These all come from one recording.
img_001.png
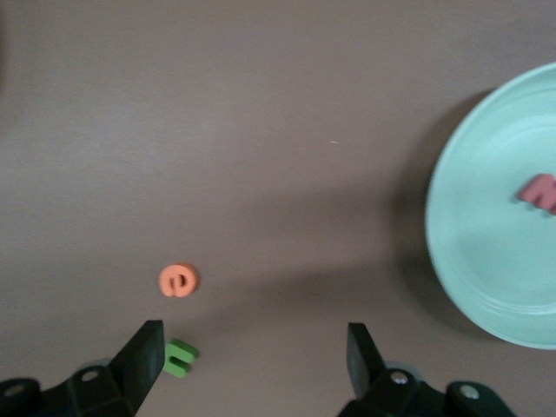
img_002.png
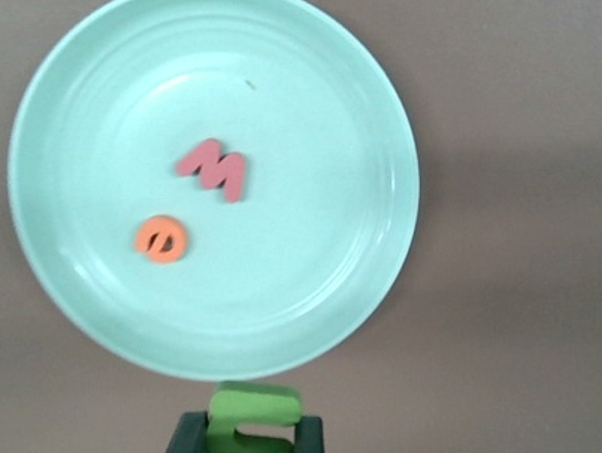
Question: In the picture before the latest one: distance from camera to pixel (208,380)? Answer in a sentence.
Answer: Pixel (208,380) sits about 26.9cm away.

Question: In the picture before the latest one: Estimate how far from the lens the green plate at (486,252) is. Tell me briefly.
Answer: 24.8cm.

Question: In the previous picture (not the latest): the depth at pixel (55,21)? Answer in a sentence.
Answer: I'd say 23.3cm.

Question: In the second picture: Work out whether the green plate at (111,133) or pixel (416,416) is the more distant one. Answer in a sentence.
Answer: It's pixel (416,416).

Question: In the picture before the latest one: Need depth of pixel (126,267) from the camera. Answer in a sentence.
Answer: I'd say 25.6cm.

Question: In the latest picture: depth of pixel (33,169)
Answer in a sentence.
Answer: It's 28.1cm away.

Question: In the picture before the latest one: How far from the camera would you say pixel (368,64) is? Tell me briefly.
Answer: 23.6cm.

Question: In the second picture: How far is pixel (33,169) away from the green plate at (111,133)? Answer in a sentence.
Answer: I get 4.1cm.

